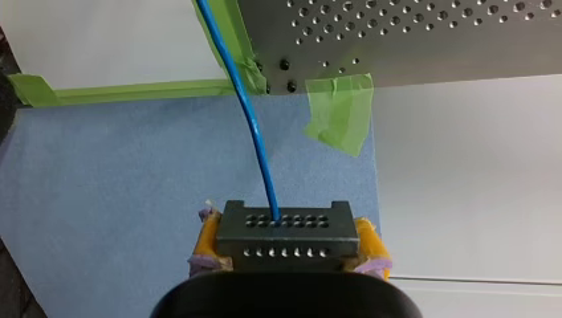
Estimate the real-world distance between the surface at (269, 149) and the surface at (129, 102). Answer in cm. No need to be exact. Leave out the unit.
21

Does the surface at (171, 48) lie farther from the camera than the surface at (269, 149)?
No

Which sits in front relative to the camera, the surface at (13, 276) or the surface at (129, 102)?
surface at (129, 102)

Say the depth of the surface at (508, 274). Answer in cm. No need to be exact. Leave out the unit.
72

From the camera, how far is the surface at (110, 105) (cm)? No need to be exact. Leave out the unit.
58

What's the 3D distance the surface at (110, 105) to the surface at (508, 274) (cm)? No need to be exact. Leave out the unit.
73

